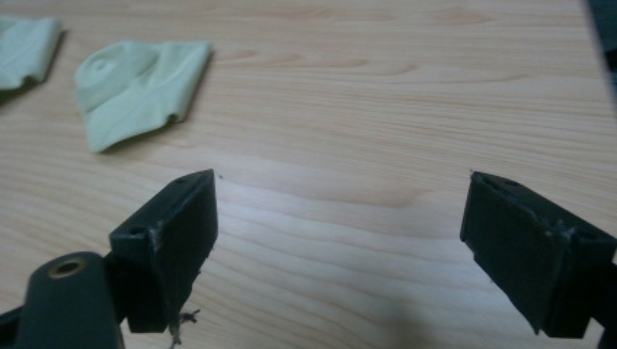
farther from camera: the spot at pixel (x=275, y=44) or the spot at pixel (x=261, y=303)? The spot at pixel (x=275, y=44)
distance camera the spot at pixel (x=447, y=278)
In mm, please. 132mm
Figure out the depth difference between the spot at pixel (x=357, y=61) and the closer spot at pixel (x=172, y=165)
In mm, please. 36mm
